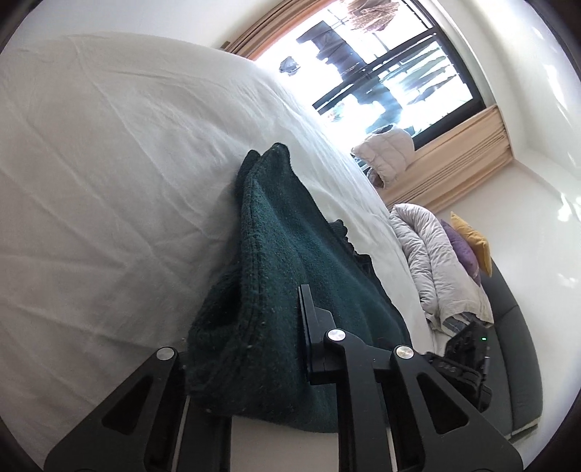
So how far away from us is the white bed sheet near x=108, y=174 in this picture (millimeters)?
~104 mm
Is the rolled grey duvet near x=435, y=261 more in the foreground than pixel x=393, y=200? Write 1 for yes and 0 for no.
1
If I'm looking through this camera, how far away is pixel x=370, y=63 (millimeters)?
~1708 mm
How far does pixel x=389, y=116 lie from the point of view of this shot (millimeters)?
~2366 mm
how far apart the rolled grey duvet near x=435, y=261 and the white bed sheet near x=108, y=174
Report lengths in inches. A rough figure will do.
~50 in
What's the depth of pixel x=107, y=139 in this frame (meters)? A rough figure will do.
~0.11 m
